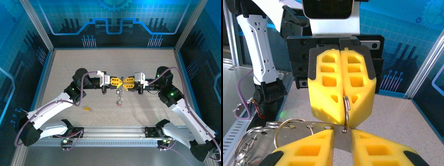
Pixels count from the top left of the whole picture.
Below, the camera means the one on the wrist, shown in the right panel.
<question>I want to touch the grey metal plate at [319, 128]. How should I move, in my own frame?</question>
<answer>Using the gripper's own axes, the move from the fingertips to the grey metal plate at [319, 128] is 0.6in left, 0.2in up and 0.1in forward.</answer>
